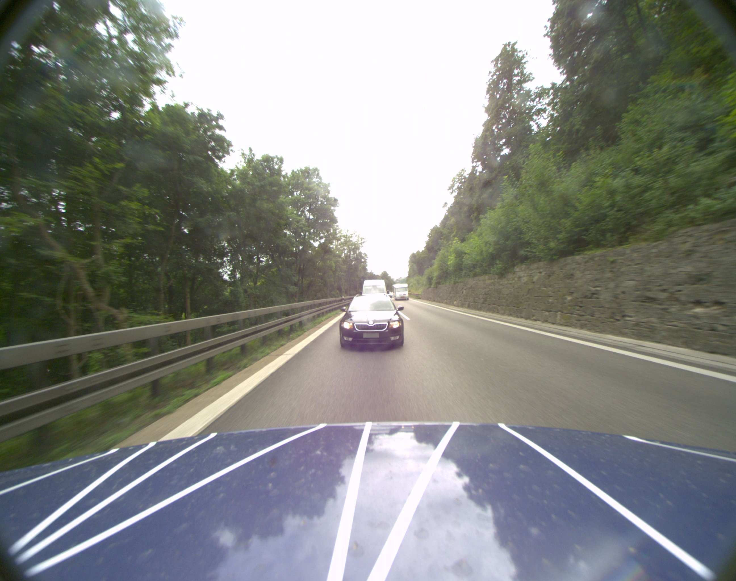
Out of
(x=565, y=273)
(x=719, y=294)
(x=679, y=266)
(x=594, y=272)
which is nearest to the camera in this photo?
(x=719, y=294)

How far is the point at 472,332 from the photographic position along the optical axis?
968 centimetres

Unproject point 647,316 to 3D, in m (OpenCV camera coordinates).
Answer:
(6.97, 0.57, 6.47)

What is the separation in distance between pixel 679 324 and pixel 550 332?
3.55 metres

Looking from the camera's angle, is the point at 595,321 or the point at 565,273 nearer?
the point at 595,321

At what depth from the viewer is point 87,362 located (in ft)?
9.72

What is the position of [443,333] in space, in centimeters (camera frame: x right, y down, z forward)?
(274, 149, 954)

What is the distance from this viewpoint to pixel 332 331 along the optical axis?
1094 centimetres

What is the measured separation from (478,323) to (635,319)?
5.65 m

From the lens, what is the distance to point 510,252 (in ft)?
44.6

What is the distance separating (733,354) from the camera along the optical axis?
4867 millimetres

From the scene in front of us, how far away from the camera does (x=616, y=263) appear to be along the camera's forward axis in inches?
302

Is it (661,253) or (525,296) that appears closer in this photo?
(661,253)

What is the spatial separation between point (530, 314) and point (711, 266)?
19.6 ft

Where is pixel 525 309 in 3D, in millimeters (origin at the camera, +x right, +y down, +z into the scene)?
(7077, 754, 11712)

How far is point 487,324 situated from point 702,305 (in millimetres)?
6664

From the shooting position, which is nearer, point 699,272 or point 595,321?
point 699,272

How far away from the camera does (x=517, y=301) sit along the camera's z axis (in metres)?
12.5

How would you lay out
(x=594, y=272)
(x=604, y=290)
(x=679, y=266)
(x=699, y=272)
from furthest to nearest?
(x=594, y=272) → (x=604, y=290) → (x=679, y=266) → (x=699, y=272)

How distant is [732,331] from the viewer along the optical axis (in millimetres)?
4923

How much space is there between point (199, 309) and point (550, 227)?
21.1m

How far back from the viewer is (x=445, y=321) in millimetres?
13126

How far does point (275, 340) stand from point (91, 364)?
5957mm
